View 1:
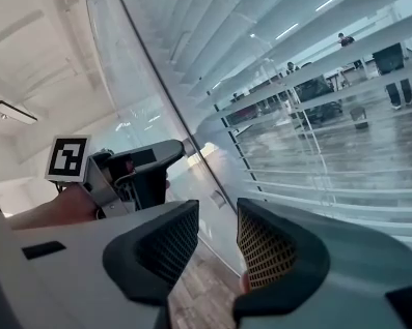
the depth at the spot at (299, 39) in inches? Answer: 2.8
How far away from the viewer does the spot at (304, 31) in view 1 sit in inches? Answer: 2.6
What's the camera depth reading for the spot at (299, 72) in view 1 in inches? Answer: 3.5
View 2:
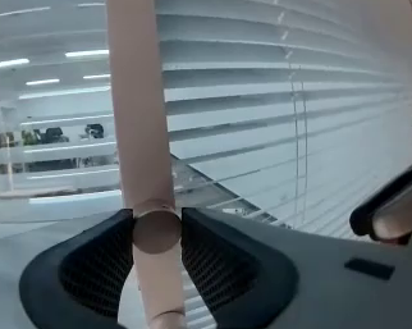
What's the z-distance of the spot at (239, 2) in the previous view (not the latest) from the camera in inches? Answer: 3.2
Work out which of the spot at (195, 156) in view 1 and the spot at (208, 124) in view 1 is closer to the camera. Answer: spot at (208, 124) in view 1
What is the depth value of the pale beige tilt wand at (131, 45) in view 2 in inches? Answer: 3.4
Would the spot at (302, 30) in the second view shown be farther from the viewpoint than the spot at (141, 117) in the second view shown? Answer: Yes.
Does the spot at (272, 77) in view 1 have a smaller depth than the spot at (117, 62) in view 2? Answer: No.
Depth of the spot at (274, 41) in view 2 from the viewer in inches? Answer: 6.6
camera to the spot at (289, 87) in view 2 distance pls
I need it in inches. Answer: 7.4
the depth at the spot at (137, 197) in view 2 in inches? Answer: 4.2
